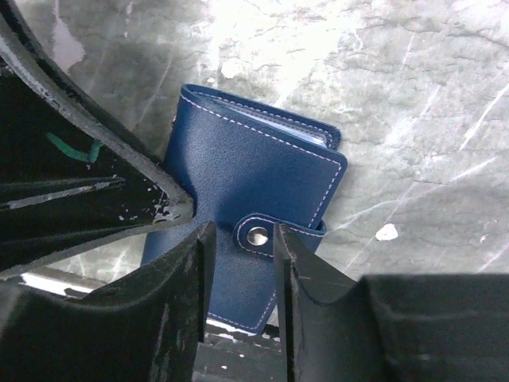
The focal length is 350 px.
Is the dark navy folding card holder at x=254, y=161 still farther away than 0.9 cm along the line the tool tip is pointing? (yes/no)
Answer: Yes.
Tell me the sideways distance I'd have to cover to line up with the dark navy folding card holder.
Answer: Right by 0.5 cm.
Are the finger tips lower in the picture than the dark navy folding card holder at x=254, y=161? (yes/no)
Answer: Yes.
